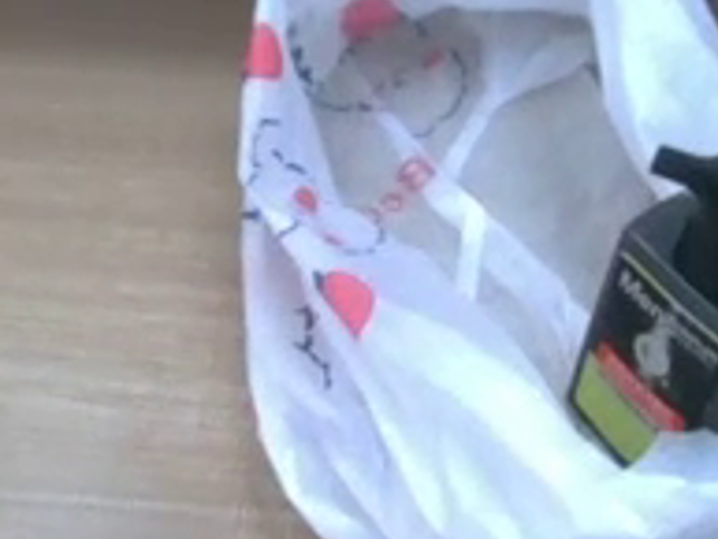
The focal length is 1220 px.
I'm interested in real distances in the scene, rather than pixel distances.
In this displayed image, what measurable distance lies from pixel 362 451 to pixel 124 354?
0.123m

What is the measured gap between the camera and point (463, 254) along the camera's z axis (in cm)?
51.5

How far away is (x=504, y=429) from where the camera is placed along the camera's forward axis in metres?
0.357

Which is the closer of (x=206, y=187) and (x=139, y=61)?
(x=206, y=187)

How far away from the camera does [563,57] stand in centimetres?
58.2

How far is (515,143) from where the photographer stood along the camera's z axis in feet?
1.829

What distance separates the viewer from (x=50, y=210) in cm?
52.1

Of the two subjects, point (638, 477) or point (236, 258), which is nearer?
point (638, 477)

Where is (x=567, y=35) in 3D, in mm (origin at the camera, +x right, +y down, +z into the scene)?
(95, -104, 581)

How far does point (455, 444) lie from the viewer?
368mm

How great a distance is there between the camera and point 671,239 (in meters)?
0.393

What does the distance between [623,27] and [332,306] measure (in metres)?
0.169

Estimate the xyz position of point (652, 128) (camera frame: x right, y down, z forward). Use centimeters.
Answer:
(11.0, -5.1, 47.3)

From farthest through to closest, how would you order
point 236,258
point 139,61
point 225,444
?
point 139,61 → point 236,258 → point 225,444

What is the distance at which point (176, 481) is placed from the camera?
43.7cm

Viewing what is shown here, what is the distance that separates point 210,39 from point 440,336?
271 millimetres

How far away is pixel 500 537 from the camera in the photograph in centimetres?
35.1

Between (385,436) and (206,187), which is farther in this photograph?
(206,187)

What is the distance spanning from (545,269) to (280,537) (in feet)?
0.527

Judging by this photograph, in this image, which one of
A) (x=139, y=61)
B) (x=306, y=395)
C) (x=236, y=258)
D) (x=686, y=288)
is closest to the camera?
(x=686, y=288)

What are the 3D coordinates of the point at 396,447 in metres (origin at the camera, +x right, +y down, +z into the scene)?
(0.012, 0.057, 0.380)

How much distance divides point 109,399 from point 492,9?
25.7cm

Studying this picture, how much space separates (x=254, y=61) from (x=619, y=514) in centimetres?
23.2
